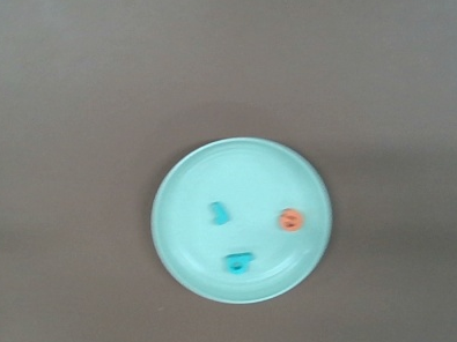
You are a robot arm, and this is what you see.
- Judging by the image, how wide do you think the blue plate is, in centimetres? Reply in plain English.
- From the image, the width of the blue plate is estimated at 20.2 cm.
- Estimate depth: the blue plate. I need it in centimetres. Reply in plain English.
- The z-distance from the camera to the blue plate is 53.5 cm.
